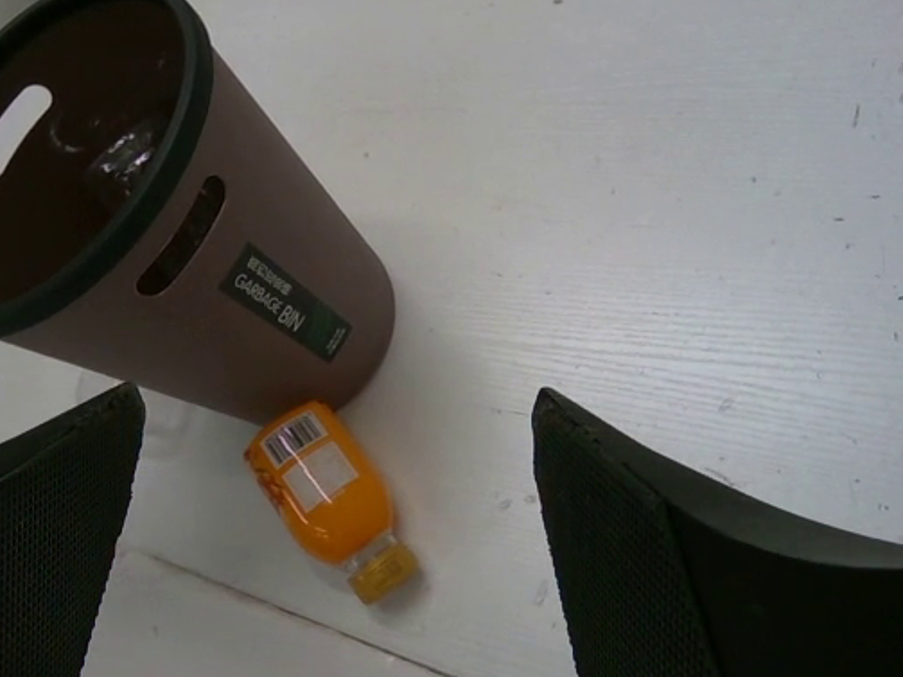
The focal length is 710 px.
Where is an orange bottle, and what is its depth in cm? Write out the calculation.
Pixel: (318, 476)
Edge pixels: (279, 420), (393, 588)
Size in the image = √((393 − 279)² + (588 − 420)²) = 203 px
Physical size ≈ 11.6 cm
Distance = focal length × physical size ÷ size in the image = 710 × 11.6 ÷ 203 = 40.6 cm
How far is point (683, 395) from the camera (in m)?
0.394
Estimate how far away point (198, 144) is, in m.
0.293
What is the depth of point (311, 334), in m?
0.410
